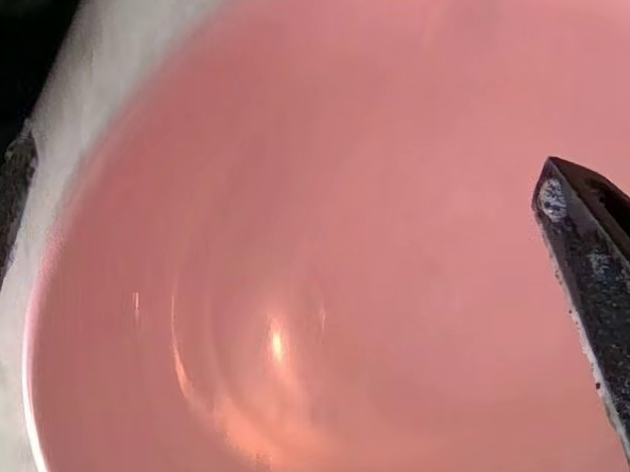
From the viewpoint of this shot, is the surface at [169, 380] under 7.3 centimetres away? Nope.
